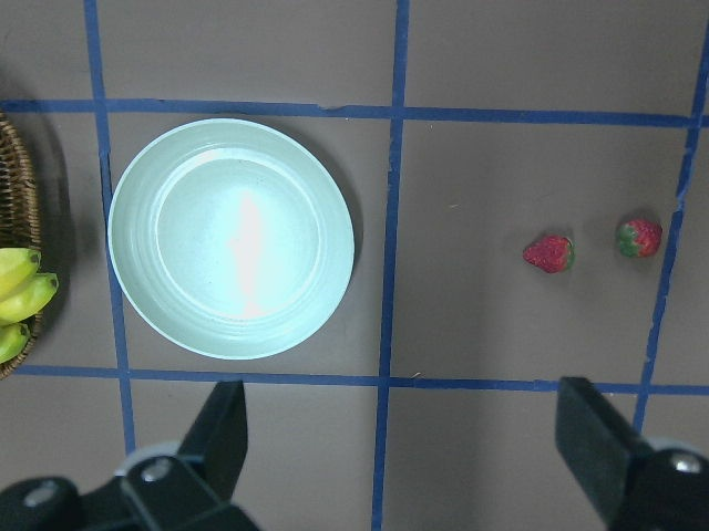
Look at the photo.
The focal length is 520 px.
Measured side to side, is the strawberry located at x=550, y=253 larger than 2 cm?
yep

